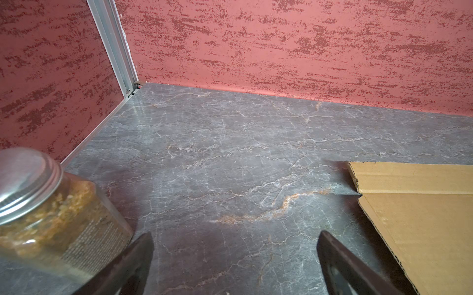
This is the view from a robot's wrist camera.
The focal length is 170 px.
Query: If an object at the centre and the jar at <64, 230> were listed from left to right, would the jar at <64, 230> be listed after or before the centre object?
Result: before
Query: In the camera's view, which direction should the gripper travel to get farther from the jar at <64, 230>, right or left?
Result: right
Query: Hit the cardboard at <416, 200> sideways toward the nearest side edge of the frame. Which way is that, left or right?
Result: right
